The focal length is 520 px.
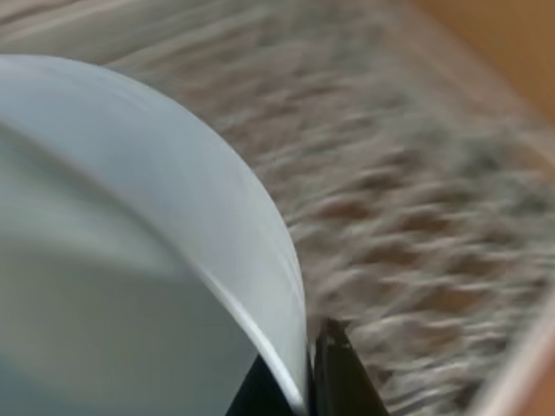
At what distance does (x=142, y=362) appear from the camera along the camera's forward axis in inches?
5.91

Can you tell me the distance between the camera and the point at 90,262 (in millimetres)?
146

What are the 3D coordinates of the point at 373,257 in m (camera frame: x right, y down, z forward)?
(0.082, 0.041, 0.440)

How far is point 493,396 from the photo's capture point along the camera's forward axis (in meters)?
0.41

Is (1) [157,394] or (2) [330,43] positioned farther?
(2) [330,43]

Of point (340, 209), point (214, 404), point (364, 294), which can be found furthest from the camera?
point (340, 209)

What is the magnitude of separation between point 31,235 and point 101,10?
0.35m

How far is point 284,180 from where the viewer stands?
1.496 ft

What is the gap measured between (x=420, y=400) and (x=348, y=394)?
1.180 feet

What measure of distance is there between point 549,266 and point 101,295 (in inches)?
17.36

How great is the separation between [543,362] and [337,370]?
465 millimetres

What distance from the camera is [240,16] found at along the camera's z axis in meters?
0.51

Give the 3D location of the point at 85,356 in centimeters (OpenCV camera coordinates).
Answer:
(-5.5, 4.2, 15.3)

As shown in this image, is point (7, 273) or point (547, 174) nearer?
point (7, 273)

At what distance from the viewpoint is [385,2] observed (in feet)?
1.80

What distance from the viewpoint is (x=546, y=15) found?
0.48m

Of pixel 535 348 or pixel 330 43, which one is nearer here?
pixel 535 348

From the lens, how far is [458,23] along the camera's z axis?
55.3 cm

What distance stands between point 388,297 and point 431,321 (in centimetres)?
4.0

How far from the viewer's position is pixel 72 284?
0.15 meters

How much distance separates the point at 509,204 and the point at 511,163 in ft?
0.14

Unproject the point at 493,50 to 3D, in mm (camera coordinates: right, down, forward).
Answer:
(233, -170, 539)

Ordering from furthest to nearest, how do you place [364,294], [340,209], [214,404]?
[340,209] > [364,294] > [214,404]
